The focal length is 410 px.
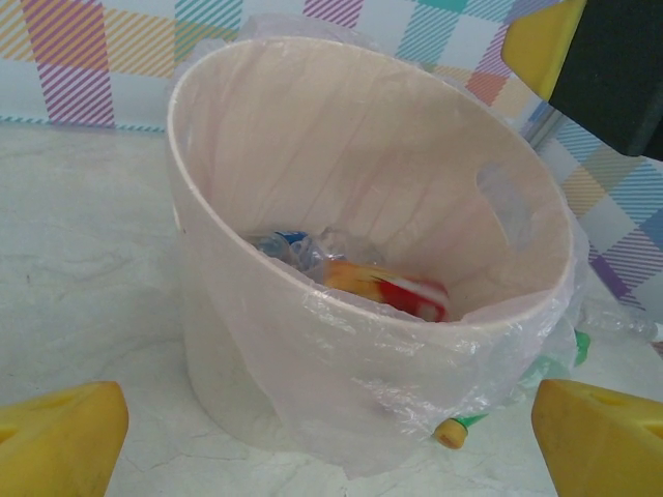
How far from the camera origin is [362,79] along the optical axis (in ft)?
1.147

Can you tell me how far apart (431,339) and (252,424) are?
9.05 inches

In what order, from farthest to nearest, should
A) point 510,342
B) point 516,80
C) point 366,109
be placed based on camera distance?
point 516,80, point 366,109, point 510,342

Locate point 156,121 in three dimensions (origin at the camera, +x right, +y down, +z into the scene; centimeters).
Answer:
(-27.3, -20.8, 65.5)

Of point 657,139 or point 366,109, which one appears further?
point 366,109

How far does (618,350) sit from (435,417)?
0.622m

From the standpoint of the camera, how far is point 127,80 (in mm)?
593

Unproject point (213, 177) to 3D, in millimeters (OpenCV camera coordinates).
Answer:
(-94, -61, 341)

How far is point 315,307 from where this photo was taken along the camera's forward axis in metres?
0.166

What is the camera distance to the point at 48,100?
0.584 meters

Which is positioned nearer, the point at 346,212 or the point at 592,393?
the point at 592,393

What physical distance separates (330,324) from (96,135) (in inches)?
23.25

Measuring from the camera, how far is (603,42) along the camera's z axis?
0.134 metres

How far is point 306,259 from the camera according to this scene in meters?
0.410

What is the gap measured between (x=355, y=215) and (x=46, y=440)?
15.72 inches

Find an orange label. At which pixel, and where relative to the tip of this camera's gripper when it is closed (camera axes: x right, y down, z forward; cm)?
(383,291), offset (4.0, -0.6, 19.4)

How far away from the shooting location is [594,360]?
0.605 m

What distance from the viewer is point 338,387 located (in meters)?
0.173
